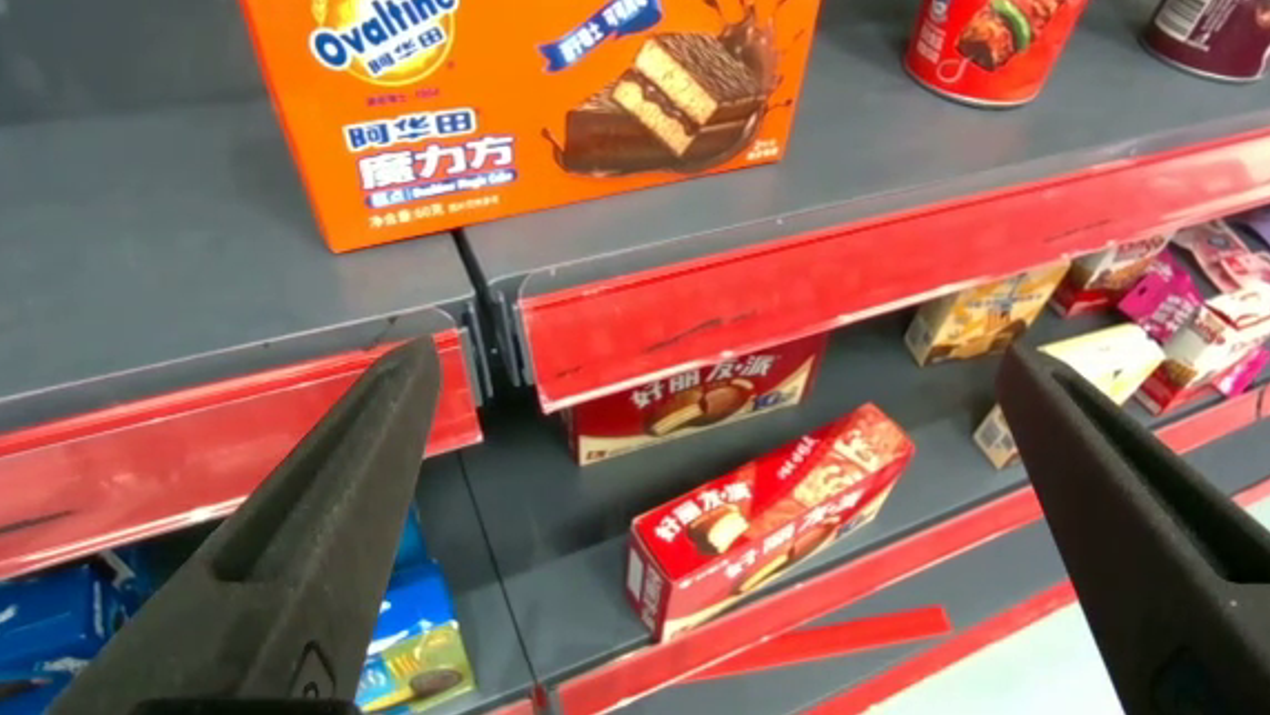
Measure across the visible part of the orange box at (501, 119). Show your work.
Actual size ~ 17.5 cm
Opposite edges: (283, 119), (791, 119)
Size in the image = 791 - 283 = 508 px
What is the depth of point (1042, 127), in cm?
33.4
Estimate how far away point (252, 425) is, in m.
0.21
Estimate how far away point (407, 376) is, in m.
0.11
